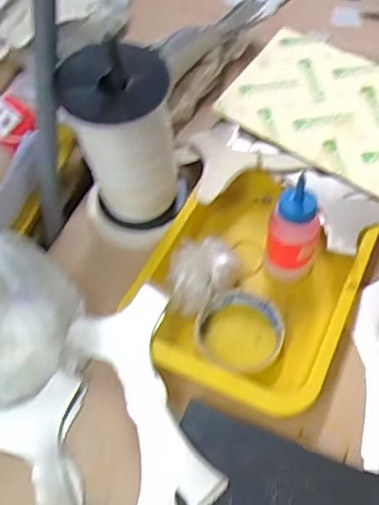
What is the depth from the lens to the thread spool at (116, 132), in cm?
51.6
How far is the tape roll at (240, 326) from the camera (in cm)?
50.1
